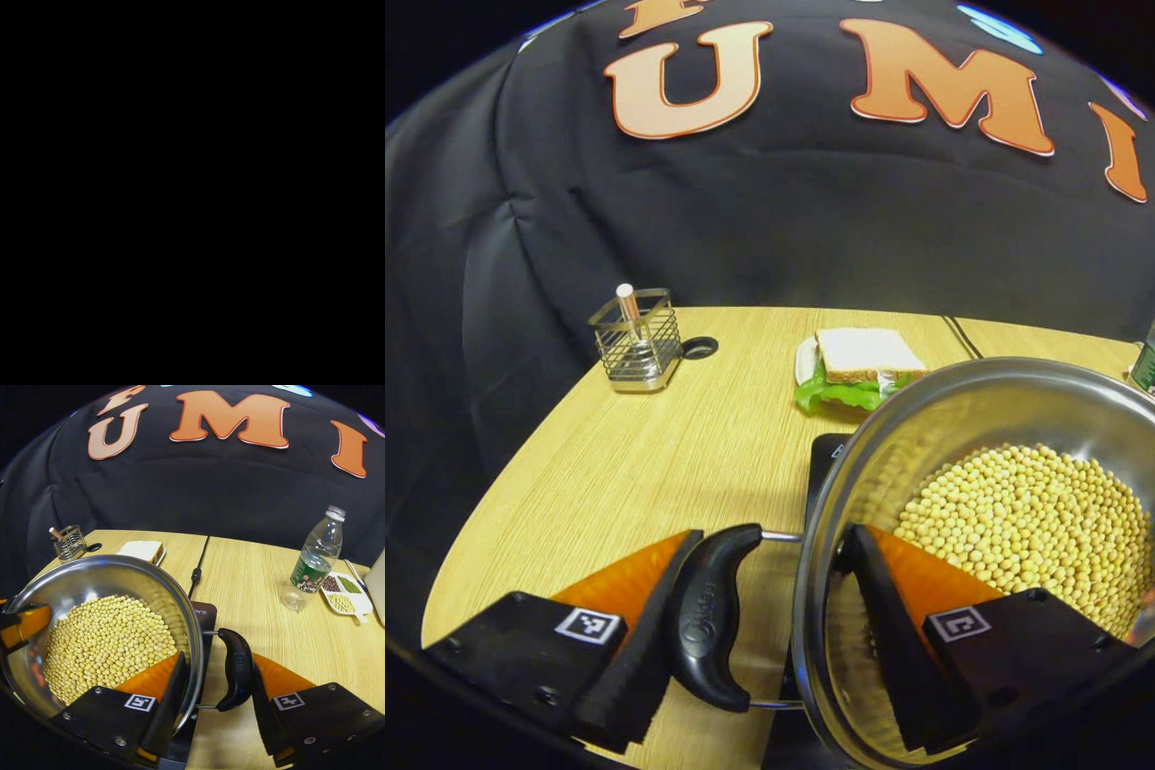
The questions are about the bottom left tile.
**What's the camera depth reading for the pot at 105,636, in centimetres?**
18.3

**Camera-to-surface at 125,488 range, in centimetres?**
47.8

**Is the separation between the surface at 113,650 and the camera under 31cm?**
Yes

**Which of the surface at 230,641 and the surface at 271,564 is at the front, depth-wise?**
surface at 230,641

